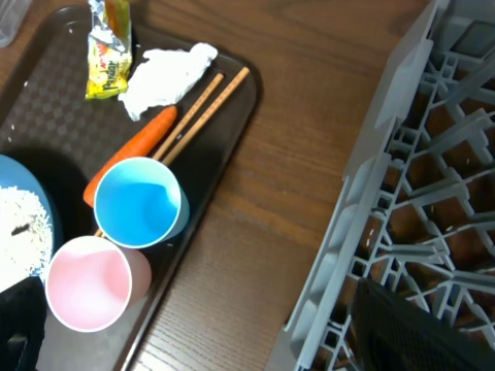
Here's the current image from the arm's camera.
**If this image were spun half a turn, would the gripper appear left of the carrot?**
yes

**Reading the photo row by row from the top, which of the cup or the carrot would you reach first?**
the carrot

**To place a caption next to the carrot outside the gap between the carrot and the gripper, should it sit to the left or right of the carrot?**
left

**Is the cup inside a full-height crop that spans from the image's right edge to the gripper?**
no

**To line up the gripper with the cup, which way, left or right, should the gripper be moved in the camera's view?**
left

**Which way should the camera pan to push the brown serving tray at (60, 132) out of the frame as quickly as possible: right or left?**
right

